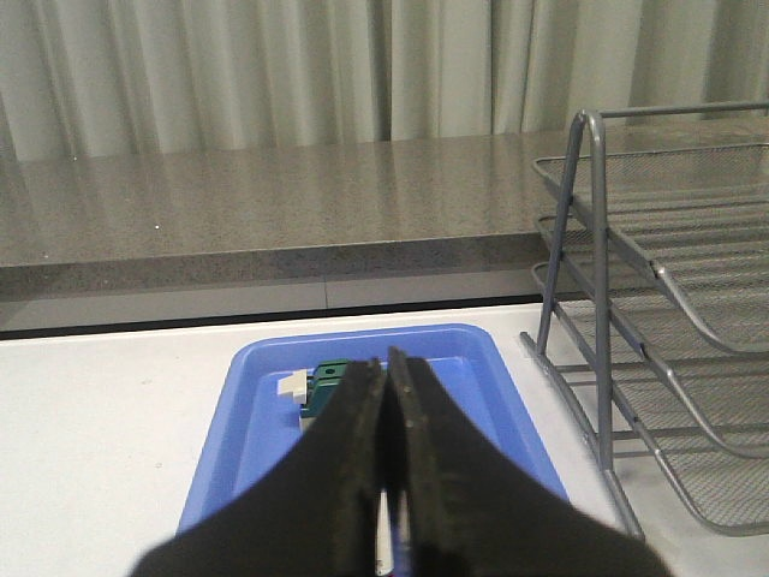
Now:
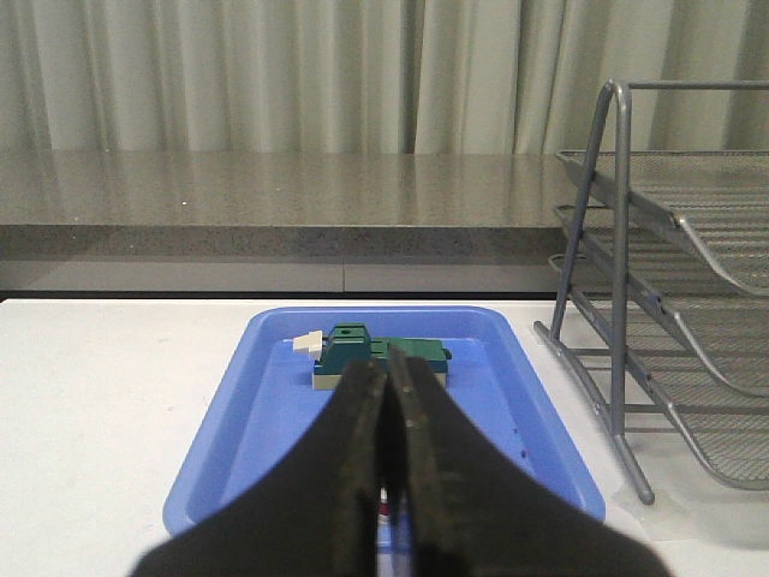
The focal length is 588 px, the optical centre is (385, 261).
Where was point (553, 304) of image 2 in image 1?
[538, 312]
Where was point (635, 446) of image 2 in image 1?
[624, 475]
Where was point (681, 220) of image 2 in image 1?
[661, 271]
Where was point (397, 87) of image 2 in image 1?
[368, 73]
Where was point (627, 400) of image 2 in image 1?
[615, 429]
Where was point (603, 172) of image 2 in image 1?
[580, 197]
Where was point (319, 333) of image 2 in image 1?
[303, 373]
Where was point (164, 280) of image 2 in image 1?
[143, 312]
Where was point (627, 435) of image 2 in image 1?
[616, 465]
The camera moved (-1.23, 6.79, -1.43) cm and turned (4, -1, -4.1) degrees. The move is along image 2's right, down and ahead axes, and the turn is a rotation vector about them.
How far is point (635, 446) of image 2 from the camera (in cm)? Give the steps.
In image 1: (624, 475)
Lens distortion: small
Without the rotation = (624, 475) rotated by (-4, 1, 4.1) degrees = (625, 542)
Disparity in y = 542 - 446 = 96 px
Pixels from centre = 542 - 261 = 281 px
Depth = (focal length * move down - pixels from centre * move ahead) / disparity = (588 * 6.79 - 281 * (-1.43)) / 96 = (3992.52 - (-401.83)) / 96 = 4394.35 / 96 = 45.8 cm
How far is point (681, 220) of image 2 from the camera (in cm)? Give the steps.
In image 1: (661, 271)
Lens distortion: small
Without the rotation = (661, 271) rotated by (-4, 1, 4.1) degrees = (672, 333)
Disparity in y = 333 - 220 = 113 px
Pixels from centre = 333 - 261 = 72 px
Depth = (focal length * move down - pixels from centre * move ahead) / disparity = (588 * 6.79 - 72 * (-1.43)) / 113 = (3992.52 - (-102.96)) / 113 = 4095.48 / 113 = 36.2 cm
